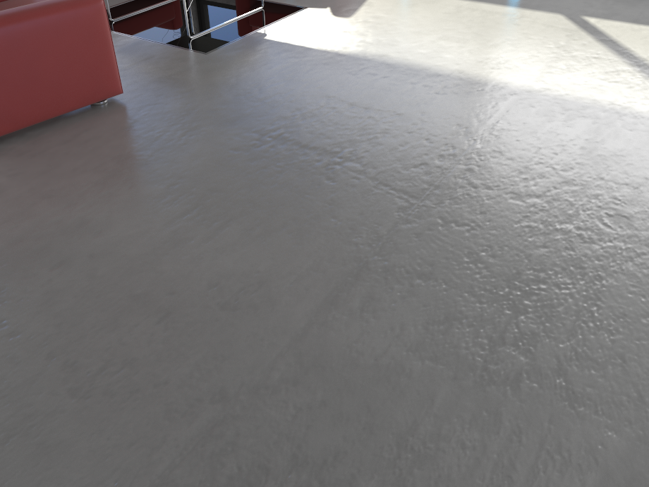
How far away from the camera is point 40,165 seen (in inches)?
134

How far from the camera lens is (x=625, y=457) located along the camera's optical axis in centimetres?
194

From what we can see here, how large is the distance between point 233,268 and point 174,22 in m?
3.56

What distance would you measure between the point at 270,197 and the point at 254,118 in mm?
927

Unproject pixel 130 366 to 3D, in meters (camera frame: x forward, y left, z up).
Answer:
(2.23, 0.70, -0.44)

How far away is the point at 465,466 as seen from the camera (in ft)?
6.26

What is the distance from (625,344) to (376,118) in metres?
2.07

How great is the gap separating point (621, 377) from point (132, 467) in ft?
5.43

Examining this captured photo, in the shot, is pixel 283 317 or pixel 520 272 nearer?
pixel 283 317

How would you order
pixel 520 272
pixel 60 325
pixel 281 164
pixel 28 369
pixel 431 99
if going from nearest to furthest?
1. pixel 28 369
2. pixel 60 325
3. pixel 520 272
4. pixel 281 164
5. pixel 431 99

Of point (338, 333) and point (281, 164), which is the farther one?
point (281, 164)

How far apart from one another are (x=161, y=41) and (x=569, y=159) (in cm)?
332

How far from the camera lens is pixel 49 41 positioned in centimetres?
358

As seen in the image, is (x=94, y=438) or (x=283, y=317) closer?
(x=94, y=438)

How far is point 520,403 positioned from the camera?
6.89 feet

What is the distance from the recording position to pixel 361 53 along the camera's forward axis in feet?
15.6

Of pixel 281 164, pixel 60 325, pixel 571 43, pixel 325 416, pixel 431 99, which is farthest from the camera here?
pixel 571 43

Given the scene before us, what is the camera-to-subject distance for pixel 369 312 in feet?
8.06

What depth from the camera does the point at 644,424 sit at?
203 cm

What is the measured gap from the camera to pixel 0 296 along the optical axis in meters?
2.54

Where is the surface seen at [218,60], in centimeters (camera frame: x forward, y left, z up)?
(468, 80, 138)

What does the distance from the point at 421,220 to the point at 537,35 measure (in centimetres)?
291

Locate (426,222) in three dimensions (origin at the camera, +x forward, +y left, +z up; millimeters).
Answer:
(2948, -478, 98)
